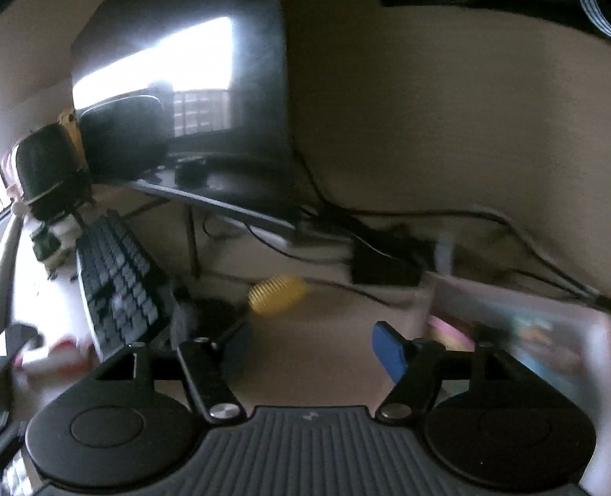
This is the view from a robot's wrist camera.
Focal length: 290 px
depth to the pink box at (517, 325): 0.20 m
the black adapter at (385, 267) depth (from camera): 0.31 m
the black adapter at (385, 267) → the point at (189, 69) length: 0.31 m
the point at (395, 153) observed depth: 0.30 m
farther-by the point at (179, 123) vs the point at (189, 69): 0.05 m
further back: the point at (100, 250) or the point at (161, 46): the point at (100, 250)
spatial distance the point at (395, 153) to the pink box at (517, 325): 0.22 m
